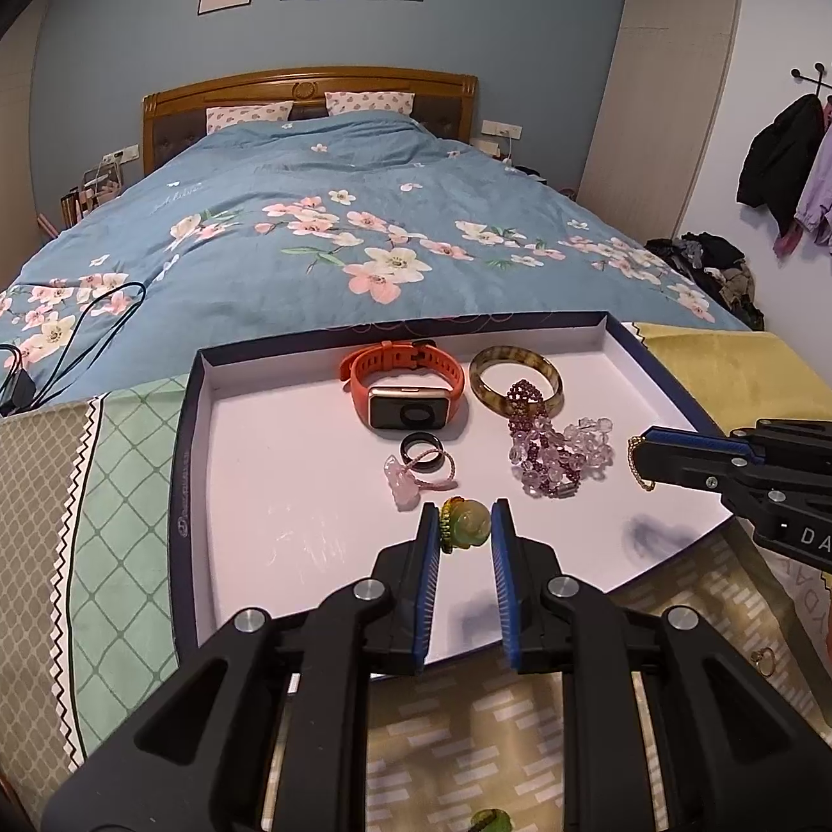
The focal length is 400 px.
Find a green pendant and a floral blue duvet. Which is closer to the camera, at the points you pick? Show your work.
Green pendant: at (466, 525), depth ≈ 12.3 cm
Floral blue duvet: at (357, 256), depth ≈ 48.1 cm
Depths: 12.3 < 48.1
Answer: green pendant
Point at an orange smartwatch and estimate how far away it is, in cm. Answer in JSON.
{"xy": [405, 391], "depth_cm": 20.1}
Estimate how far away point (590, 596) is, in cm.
7.4
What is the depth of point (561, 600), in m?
0.074
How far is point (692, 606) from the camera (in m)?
0.161
